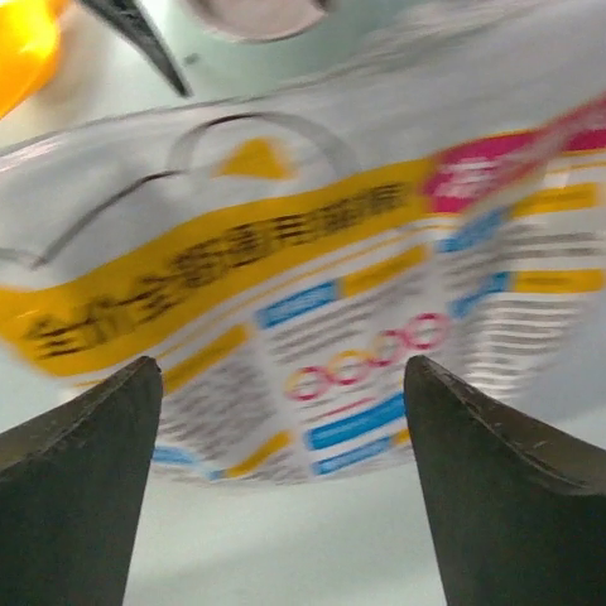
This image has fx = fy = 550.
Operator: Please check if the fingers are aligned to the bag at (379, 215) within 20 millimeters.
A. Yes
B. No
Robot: B.
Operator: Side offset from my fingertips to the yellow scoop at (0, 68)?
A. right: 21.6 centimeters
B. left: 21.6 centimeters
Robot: B.
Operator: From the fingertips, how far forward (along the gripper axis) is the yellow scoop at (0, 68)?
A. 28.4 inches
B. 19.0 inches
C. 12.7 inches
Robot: C.
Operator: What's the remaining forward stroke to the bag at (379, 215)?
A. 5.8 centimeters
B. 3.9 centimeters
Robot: A.
